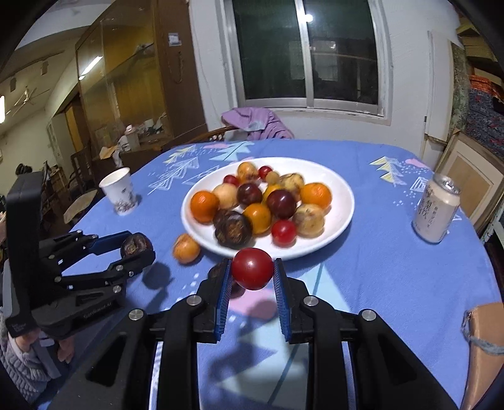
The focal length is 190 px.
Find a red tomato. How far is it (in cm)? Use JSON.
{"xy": [252, 272], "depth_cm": 11.5}
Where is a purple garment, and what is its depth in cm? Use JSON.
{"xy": [255, 123], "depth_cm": 103.1}
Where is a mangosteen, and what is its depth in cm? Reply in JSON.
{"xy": [135, 245], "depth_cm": 18.1}
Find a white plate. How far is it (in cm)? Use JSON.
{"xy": [341, 202], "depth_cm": 26.8}
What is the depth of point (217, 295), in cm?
8.4
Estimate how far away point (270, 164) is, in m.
0.378
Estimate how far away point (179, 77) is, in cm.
98.9
